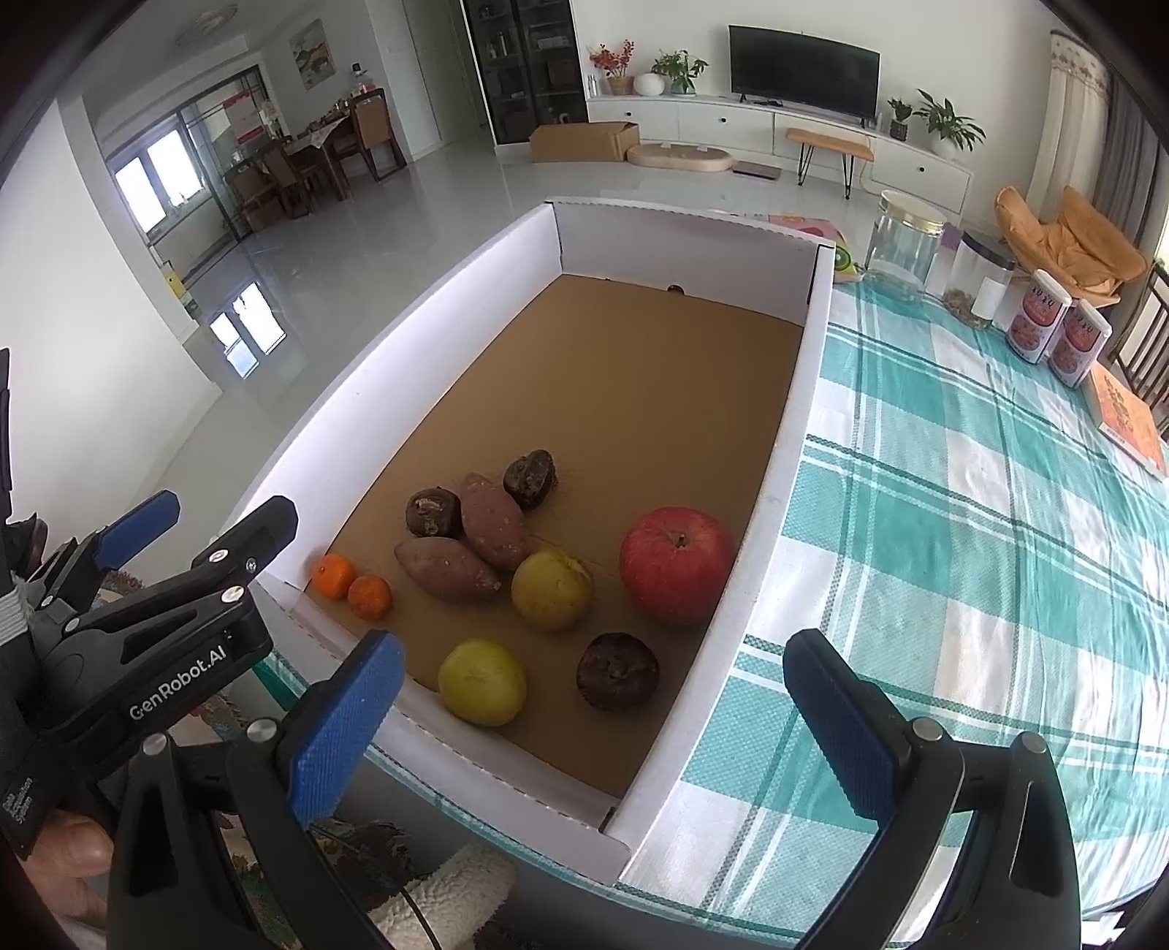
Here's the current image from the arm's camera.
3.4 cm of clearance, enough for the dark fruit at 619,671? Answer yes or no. no
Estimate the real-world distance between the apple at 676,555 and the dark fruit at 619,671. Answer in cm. about 7.1 cm
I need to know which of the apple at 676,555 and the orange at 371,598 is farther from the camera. the orange
